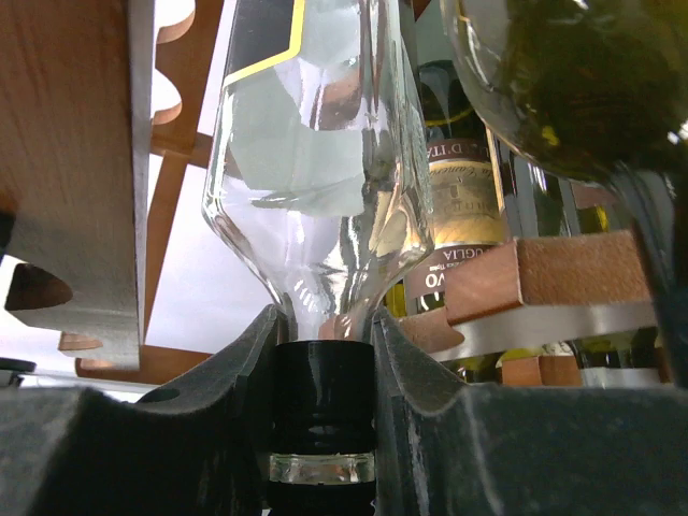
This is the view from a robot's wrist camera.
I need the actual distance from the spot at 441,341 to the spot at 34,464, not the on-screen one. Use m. Around 0.109 metres, point to point.
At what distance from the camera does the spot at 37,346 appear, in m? 0.584 metres.
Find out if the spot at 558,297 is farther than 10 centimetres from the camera nope
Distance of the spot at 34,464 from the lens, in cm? Its depth is about 3.0 centimetres.
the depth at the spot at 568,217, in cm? 18.1 centimetres or so.
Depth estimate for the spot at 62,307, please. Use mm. It's 120 millimetres away.
